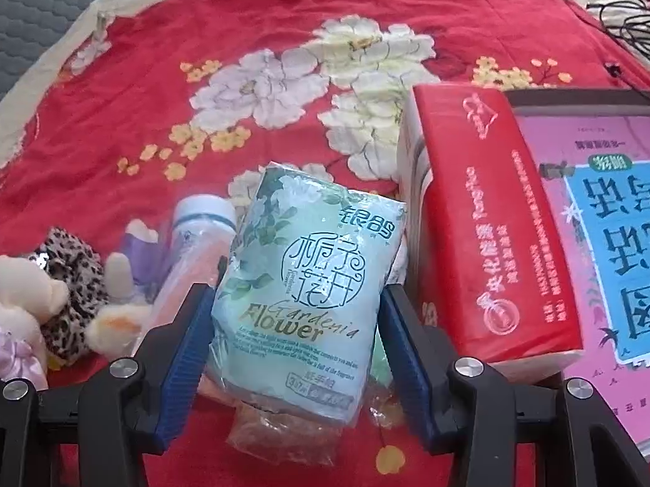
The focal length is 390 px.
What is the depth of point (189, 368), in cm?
8.8
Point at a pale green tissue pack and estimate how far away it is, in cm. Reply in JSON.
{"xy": [313, 251], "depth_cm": 11.4}
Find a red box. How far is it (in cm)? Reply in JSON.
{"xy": [487, 276], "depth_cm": 15.5}
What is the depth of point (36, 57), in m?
0.728
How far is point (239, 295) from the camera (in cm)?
11.3
